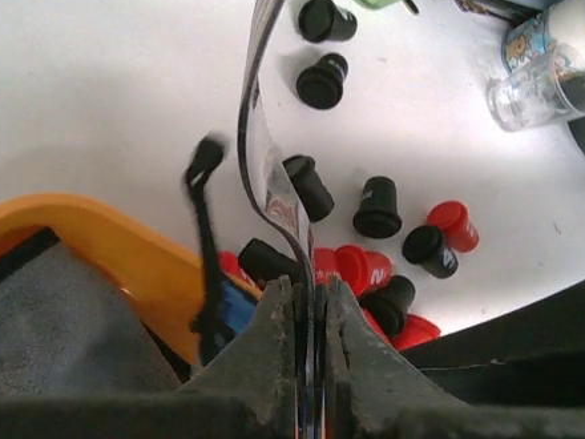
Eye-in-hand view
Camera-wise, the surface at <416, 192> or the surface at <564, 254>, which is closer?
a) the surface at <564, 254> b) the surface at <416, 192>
b
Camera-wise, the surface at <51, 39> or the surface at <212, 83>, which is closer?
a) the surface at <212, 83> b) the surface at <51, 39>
b
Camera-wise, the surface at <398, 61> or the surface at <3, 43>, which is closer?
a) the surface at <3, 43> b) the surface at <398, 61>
a
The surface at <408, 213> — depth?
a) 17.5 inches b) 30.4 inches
a
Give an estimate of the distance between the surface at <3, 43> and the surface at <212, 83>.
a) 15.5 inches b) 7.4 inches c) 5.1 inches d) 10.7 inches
c
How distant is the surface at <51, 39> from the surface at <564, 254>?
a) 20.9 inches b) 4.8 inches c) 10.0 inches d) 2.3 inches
a
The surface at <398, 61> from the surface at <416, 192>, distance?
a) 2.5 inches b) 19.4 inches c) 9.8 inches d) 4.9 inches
d
